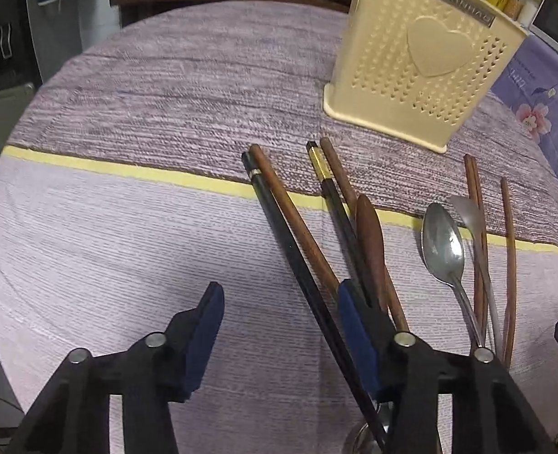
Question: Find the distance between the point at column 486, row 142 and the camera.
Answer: 0.277 metres.

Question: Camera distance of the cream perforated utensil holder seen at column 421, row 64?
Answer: 0.168 metres.

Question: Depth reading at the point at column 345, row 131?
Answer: 0.224 metres.

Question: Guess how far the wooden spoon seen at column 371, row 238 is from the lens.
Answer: 0.156 metres.

